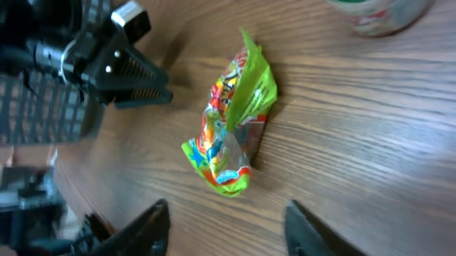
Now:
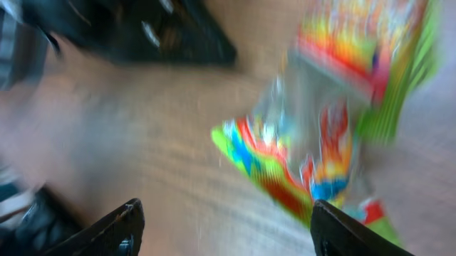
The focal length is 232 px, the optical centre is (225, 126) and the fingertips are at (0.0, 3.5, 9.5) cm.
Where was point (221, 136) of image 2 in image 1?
[187, 147]
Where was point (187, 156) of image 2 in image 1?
[178, 170]
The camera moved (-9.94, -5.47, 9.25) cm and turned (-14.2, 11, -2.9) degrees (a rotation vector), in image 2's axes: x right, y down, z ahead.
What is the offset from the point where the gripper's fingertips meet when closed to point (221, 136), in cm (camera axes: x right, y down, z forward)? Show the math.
In image 1: (187, 147)
Lens distortion: small
Without the rotation = (187, 147) rotated by (14.2, -11, 2.9) degrees = (139, 85)
Disparity in x = 139 - 221 = -82 px
Pixels from centre = 139 - 225 = -86 px
Depth = (focal length · move right - pixels from centre · move ahead) / disparity = (232 · (-9.94) - (-86) · 9.25) / (-82) = (-2306.08 - (-795.5)) / (-82) = -1510.58 / (-82) = 18.4 cm
Right of the camera = (x - centre x) · depth / focal length = (221 - 225) · 18.4 / 232 = -0.3 cm
Down from the camera = (y - centre y) · depth / focal length = (136 - 126) · 18.4 / 232 = 0.8 cm
Offset = (right, down, depth) - fingertips = (-0.3, 0.8, 18.4) - (0.0, 3.5, 9.5) = (-0.3, -2.7, 8.9) cm
Between the fingers? no
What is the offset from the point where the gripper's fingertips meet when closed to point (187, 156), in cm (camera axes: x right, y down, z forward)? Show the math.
In image 1: (178, 170)
Lens distortion: small
Without the rotation = (178, 170) rotated by (14.2, -11, 2.9) degrees = (129, 109)
Disparity in x = 129 - 187 = -58 px
Pixels from centre = 129 - 225 = -96 px
Depth = (focal length · move right - pixels from centre · move ahead) / disparity = (232 · (-9.94) - (-96) · 9.25) / (-58) = (-2306.08 - (-888)) / (-58) = -1418.08 / (-58) = 24.4 cm
Right of the camera = (x - centre x) · depth / focal length = (187 - 225) · 24.4 / 232 = -4.0 cm
Down from the camera = (y - centre y) · depth / focal length = (156 - 126) · 24.4 / 232 = 3.2 cm
Offset = (right, down, depth) - fingertips = (-4.0, 3.2, 24.4) - (0.0, 3.5, 9.5) = (-4.0, -0.3, 14.9) cm
Between the fingers? no
